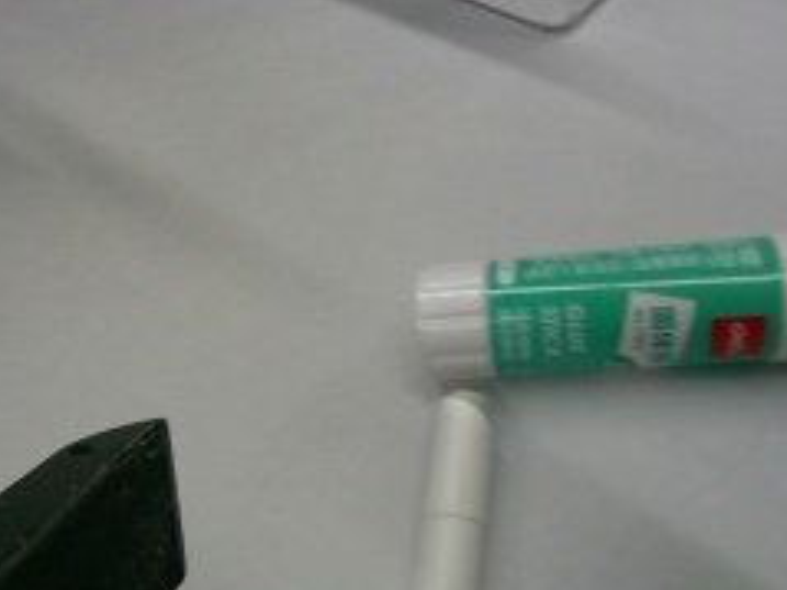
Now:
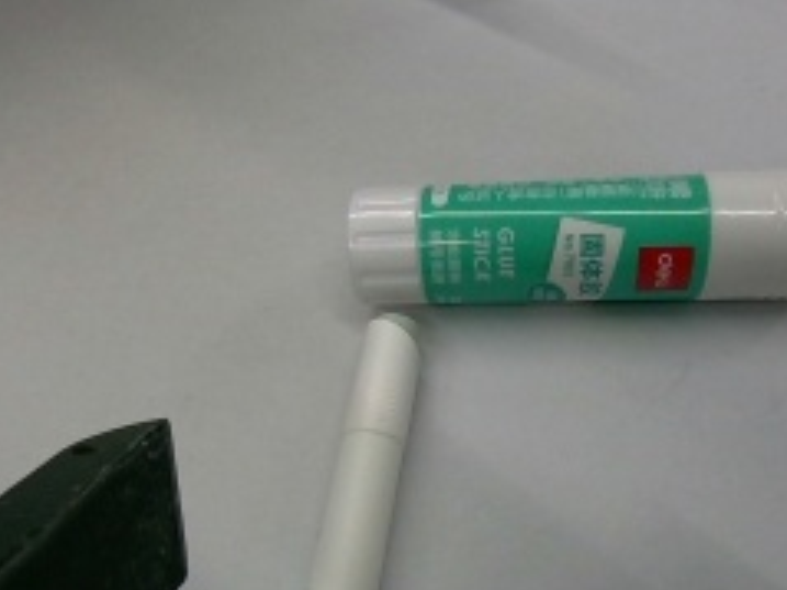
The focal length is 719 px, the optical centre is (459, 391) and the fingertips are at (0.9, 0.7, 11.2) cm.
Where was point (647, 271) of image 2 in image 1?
[719, 340]
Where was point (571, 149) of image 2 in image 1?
[633, 208]
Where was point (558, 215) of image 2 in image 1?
[626, 288]
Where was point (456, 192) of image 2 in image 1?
[521, 269]
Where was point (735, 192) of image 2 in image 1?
out of view
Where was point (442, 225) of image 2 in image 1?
[510, 304]
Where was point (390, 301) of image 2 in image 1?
[460, 376]
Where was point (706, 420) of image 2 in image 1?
out of view
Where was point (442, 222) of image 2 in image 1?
[510, 300]
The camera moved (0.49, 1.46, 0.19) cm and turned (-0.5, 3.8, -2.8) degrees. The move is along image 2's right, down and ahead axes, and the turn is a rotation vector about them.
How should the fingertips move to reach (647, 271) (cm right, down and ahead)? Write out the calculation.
In image 1: (719, 340)
Lens distortion: small
With the camera's turn undone = (719, 340) rotated by (0.5, -3.8, 2.8) degrees = (669, 346)
Disparity in y = 346 − 271 = 75 px
Pixels from centre = 346 − 391 = -45 px
Depth = (focal length × move down − pixels from centre × move ahead) ÷ disparity = (719 × 1.46 − (-45) × 0.19) ÷ 75 = (1049.74 − (-8.55)) ÷ 75 = 1058.29 ÷ 75 = 14.1 cm
Right of the camera = (x − centre x) × depth ÷ focal length = (647 − 459) × 14.1 ÷ 719 = 3.7 cm
Down from the camera = (y − centre y) × depth ÷ focal length = (271 − 391) × 14.1 ÷ 719 = -2.4 cm
From the fingertips = (right, down, depth) − fingertips = (3.7, -2.4, 14.1) − (0.9, 0.7, 11.2) = (2.8, -3.1, 2.9) cm
Between the fingers? no
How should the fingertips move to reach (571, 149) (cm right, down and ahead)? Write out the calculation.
In image 1: (633, 208)
Lens distortion: small
With the camera's turn undone = (633, 208) rotated by (0.5, -3.8, 2.8) degrees = (592, 211)
Disparity in y = 211 − 149 = 62 px
Pixels from centre = 211 − 391 = -180 px
Depth = (focal length × move down − pixels from centre × move ahead) ÷ disparity = (719 × 1.46 − (-180) × 0.19) ÷ 62 = (1049.74 − (-34.2)) ÷ 62 = 1083.94 ÷ 62 = 17.5 cm
Right of the camera = (x − centre x) × depth ÷ focal length = (571 − 459) × 17.5 ÷ 719 = 2.7 cm
Down from the camera = (y − centre y) × depth ÷ focal length = (149 − 391) × 17.5 ÷ 719 = -5.9 cm
From the fingertips = (right, down, depth) − fingertips = (2.7, -5.9, 17.5) − (0.9, 0.7, 11.2) = (1.8, -6.6, 6.3) cm
Between the fingers? no
